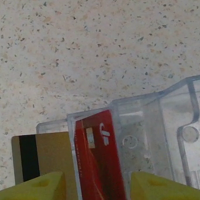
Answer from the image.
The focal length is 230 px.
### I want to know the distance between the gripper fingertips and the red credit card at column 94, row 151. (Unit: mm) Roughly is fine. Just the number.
25

